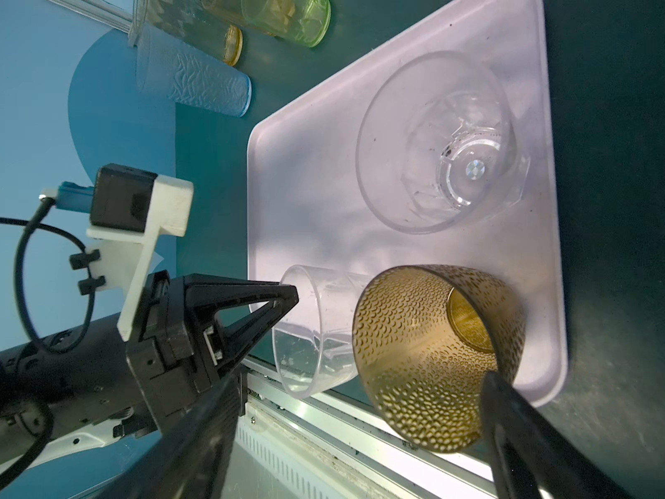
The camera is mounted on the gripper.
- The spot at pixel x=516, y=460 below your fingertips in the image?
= yes
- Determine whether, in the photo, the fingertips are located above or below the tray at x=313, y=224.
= below
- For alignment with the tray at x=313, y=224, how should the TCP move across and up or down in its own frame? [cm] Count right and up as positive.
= -4.4, -5.8
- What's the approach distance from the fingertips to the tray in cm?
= 24.1
